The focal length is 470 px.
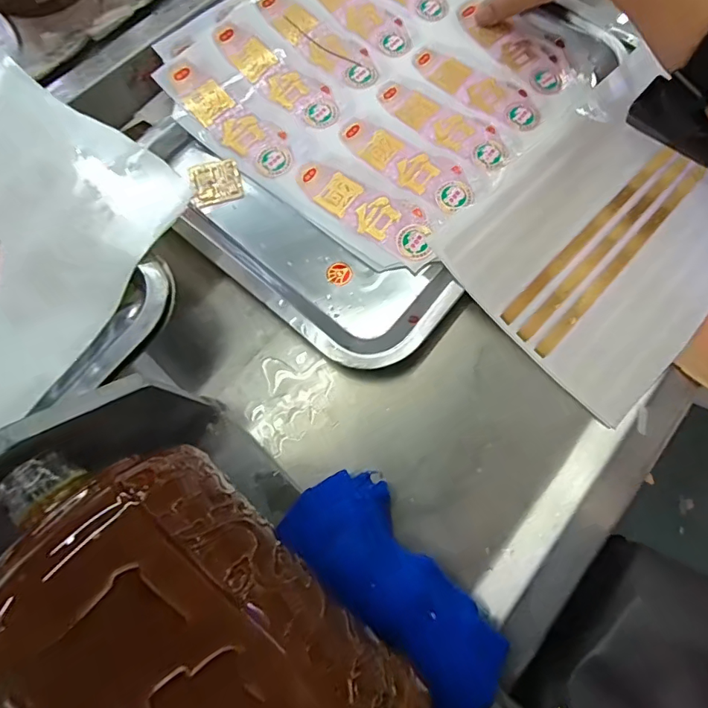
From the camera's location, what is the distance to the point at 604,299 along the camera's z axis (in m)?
0.306

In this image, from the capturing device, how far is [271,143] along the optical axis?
0.357m

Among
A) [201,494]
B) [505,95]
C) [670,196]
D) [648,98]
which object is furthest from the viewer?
[505,95]

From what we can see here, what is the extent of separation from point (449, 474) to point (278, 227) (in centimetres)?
21.0

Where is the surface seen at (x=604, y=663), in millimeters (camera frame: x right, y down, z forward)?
(102, 123, 197)

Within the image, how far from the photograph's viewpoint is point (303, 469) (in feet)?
1.011

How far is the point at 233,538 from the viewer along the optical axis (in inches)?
7.45

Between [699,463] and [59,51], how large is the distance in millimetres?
1186

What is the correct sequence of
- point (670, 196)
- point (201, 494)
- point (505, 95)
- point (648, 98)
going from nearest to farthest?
point (201, 494)
point (648, 98)
point (670, 196)
point (505, 95)

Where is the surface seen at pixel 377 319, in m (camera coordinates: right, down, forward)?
(0.018, -0.025, 0.323)

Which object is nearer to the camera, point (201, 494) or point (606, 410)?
point (201, 494)

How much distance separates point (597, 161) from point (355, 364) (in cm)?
23.7

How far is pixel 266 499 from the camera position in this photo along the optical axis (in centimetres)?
29.5

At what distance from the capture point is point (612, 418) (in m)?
0.294

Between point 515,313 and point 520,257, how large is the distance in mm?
39

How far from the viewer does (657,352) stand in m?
0.296

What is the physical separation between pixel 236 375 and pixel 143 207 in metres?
0.122

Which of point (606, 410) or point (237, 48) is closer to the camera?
point (606, 410)

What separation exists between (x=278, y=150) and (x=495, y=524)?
12.03 inches

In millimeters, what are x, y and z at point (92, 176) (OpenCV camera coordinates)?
(-162, -113, 298)

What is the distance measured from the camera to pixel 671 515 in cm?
92.1

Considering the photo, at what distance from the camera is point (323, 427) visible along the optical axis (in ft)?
1.032
